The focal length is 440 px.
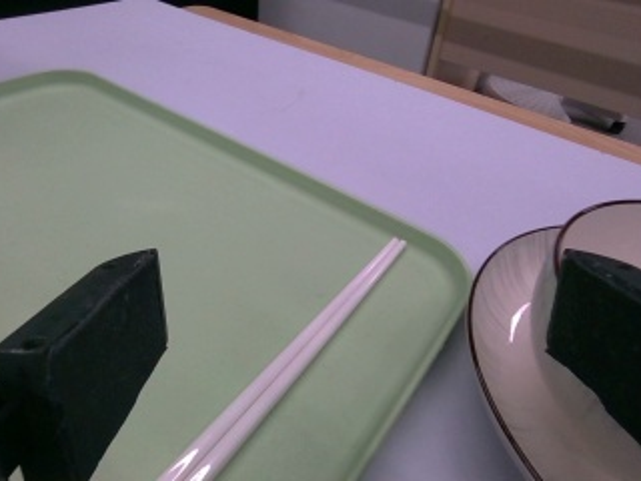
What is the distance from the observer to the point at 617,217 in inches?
6.52

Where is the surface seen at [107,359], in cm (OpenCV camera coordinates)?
(-3.4, 1.9, 7.0)

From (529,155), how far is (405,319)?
8.44 inches

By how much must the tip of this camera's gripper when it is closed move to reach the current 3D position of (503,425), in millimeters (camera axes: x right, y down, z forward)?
(50, 52, 25)

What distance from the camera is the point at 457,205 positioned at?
0.922 feet

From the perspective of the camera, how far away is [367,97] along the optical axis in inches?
15.88

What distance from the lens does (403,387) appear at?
0.168 meters

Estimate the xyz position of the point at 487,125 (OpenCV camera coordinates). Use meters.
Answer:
(0.146, -0.101, 0.380)

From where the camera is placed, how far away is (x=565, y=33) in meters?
1.138

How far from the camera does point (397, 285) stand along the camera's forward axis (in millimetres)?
219

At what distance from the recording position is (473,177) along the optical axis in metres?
0.310

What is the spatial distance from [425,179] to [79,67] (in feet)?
1.109

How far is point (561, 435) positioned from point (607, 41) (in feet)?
4.188

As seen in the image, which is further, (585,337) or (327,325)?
(327,325)

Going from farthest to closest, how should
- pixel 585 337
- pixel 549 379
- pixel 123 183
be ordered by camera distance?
pixel 123 183 → pixel 549 379 → pixel 585 337

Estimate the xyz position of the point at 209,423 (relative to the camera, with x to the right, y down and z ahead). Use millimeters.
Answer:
(-40, 66, 157)

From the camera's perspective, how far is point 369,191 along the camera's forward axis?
28.4 cm

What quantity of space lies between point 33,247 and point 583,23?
4.348ft

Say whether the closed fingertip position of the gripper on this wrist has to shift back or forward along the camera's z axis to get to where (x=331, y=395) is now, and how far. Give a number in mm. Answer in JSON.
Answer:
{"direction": "forward", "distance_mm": 57}

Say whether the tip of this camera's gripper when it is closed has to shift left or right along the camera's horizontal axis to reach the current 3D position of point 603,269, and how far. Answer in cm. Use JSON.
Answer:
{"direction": "right", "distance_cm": 4.8}

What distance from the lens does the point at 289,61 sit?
461 millimetres

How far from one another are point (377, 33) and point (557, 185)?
1.247 metres

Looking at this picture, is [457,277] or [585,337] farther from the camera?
[457,277]

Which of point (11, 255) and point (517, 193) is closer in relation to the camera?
point (11, 255)

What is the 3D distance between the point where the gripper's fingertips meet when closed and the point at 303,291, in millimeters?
101

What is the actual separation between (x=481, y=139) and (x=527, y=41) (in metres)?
1.067

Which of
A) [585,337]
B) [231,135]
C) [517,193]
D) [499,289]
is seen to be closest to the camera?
[585,337]
